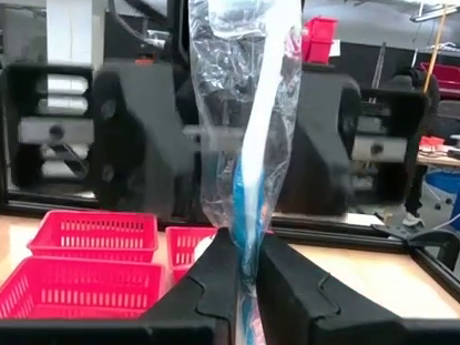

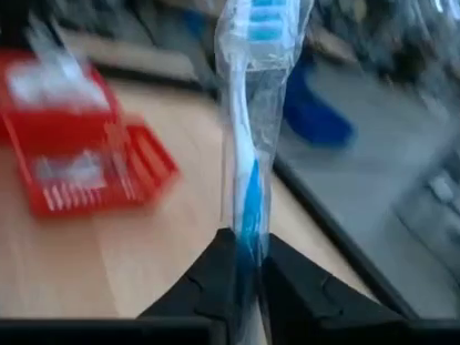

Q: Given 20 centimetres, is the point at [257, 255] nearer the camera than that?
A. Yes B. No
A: A.
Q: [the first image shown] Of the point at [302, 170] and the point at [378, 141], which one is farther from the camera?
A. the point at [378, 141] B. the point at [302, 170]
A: A.
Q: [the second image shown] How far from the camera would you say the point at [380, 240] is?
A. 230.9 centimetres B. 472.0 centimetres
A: A.
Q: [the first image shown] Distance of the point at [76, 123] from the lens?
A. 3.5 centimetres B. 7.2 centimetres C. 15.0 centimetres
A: C.
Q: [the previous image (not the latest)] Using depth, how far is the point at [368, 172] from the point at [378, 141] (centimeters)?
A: 1.6 centimetres
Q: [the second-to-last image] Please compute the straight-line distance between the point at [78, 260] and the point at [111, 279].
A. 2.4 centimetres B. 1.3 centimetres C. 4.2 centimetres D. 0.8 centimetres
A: C.
